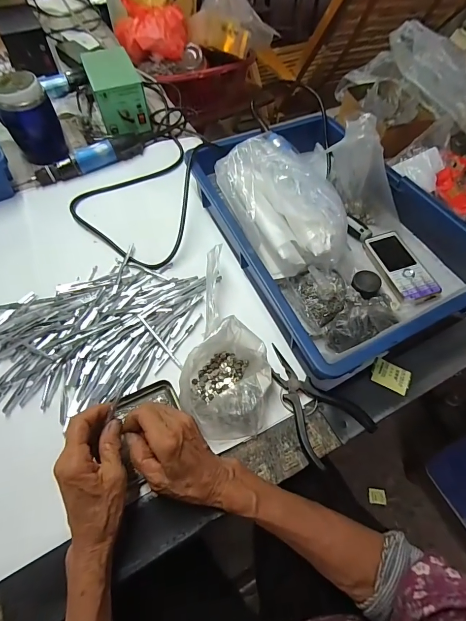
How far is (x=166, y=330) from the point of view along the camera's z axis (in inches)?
18.05

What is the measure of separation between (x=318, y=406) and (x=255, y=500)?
0.139m

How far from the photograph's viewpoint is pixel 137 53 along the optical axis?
2.715 ft

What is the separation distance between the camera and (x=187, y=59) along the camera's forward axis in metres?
0.872

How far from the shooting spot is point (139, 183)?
24.80 inches

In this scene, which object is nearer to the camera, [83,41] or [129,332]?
[129,332]

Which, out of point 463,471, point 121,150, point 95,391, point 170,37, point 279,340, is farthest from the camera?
point 463,471

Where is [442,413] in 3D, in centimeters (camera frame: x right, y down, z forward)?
(60.5, 29.7, 97.7)

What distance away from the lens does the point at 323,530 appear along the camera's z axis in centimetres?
32.7

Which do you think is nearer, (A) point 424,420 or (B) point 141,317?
(B) point 141,317

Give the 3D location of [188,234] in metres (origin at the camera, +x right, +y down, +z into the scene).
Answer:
(-0.073, -0.125, 0.561)

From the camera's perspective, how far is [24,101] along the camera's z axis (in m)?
0.585

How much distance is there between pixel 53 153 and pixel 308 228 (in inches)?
20.68

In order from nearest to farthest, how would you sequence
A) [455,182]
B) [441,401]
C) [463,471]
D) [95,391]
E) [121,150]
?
1. [95,391]
2. [455,182]
3. [121,150]
4. [463,471]
5. [441,401]

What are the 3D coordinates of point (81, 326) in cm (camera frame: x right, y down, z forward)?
(-20.0, 2.1, 44.8)

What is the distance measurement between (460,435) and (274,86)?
153.6 cm

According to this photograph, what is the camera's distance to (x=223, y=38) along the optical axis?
841 millimetres

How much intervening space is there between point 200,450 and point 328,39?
4.392 feet

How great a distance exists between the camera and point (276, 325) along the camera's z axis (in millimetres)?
472

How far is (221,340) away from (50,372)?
21.7 cm

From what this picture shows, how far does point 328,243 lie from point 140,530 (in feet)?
1.297

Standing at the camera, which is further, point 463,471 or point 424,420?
point 424,420

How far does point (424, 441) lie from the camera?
991mm
